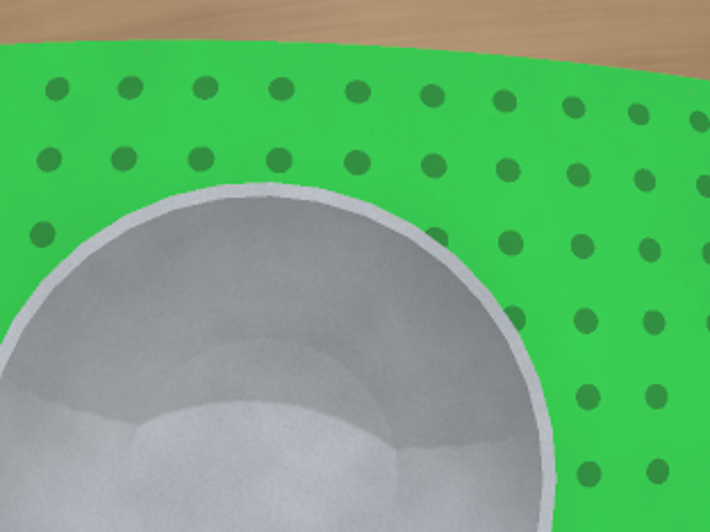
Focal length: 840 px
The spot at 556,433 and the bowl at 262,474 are 75 mm apart.
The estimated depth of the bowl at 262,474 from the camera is 194 mm.
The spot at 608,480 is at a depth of 206 mm.
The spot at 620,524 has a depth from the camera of 204 mm.
